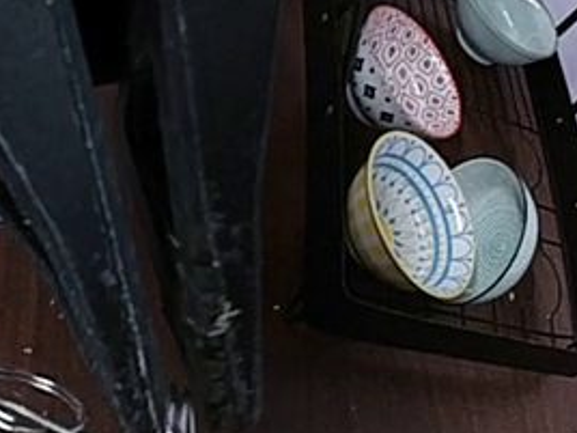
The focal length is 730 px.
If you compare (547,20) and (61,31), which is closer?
(61,31)

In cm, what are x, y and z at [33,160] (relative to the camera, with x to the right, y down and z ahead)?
(-3.1, -0.7, 8.6)

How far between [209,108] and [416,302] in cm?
45.7

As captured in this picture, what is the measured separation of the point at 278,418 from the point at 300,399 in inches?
0.86

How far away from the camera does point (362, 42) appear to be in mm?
545

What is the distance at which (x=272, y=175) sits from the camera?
0.55m

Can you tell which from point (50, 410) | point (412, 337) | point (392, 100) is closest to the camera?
point (50, 410)

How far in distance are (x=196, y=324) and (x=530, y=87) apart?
0.71 meters

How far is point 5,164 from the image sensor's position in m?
0.09

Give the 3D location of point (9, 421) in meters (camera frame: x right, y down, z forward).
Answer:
(-0.152, 0.119, 0.380)

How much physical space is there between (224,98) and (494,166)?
47.5 centimetres

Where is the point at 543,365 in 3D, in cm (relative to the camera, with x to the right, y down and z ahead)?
(20.4, 12.0, 55.4)

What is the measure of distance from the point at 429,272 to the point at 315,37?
0.21 m

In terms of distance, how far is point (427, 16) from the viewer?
722 millimetres

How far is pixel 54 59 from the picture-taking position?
0.283 feet

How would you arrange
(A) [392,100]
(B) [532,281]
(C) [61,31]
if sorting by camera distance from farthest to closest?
(B) [532,281], (A) [392,100], (C) [61,31]

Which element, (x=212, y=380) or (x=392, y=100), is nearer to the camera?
(x=212, y=380)

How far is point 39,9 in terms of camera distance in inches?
3.35

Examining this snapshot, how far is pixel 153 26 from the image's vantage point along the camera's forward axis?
0.320ft

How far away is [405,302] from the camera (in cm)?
53.0

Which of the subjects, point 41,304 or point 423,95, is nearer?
point 41,304

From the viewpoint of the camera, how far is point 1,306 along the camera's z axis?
41.0 cm

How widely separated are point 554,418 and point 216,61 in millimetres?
585
